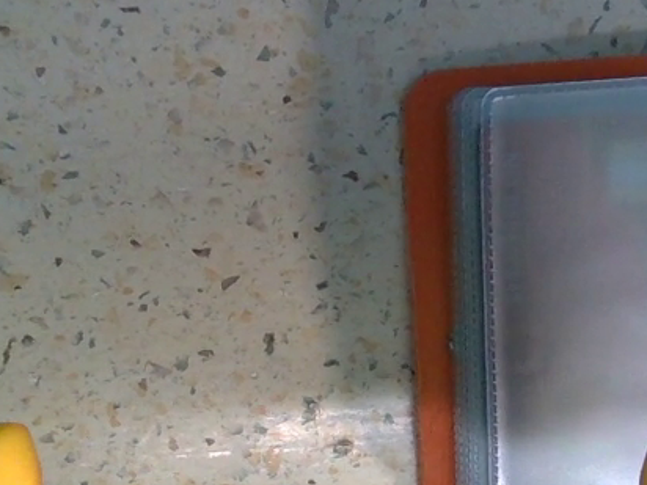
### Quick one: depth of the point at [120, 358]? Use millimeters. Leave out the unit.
116

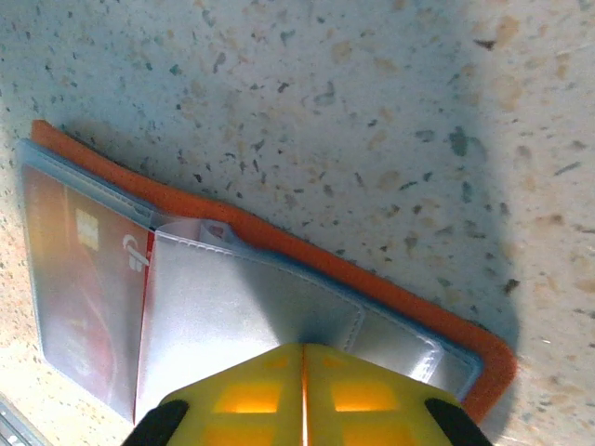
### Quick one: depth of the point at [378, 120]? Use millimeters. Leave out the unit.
71

